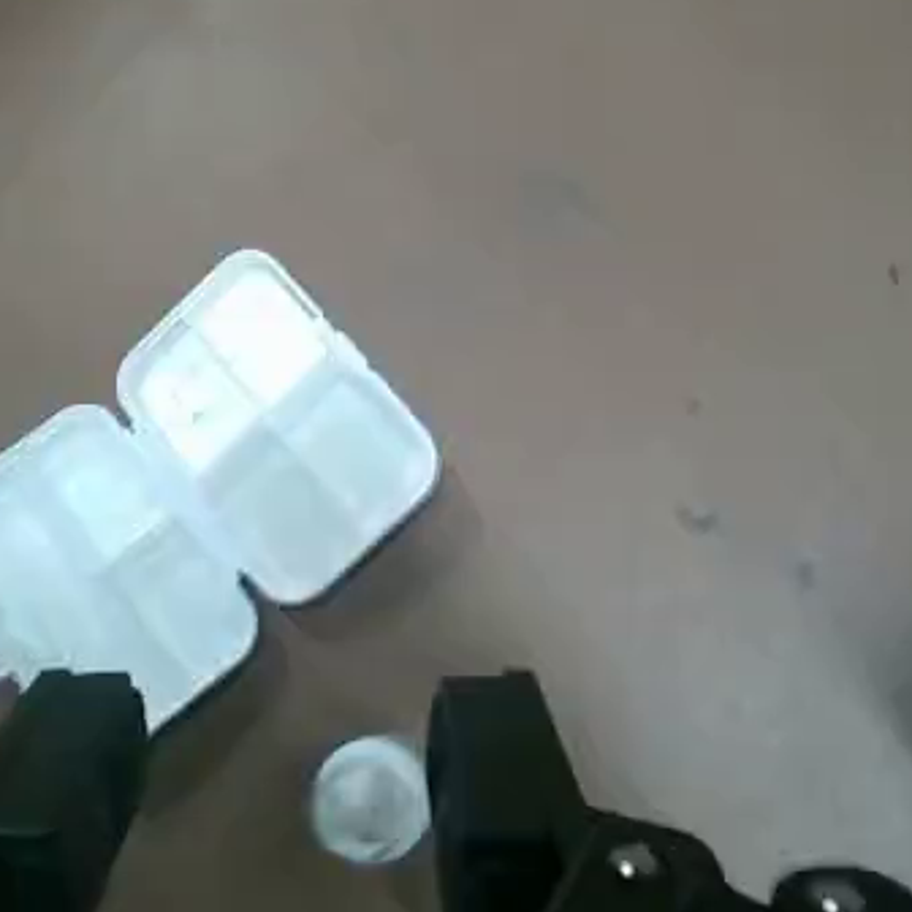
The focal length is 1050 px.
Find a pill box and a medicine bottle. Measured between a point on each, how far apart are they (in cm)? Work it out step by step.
Pill box: at (188, 481), depth ≈ 35.6 cm
Medicine bottle: at (362, 793), depth ≈ 30.0 cm
Offset across the image ≈ 10.2 cm
Depth offset = 35.6 - 30.0 = 5.6 cm
Straight-line distance = √(offset across the image² + depth offset²) = √(10.2² + 5.6²) = 11.6 cm
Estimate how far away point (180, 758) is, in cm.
34.6
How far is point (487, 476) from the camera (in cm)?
35.0
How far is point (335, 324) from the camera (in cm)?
37.5
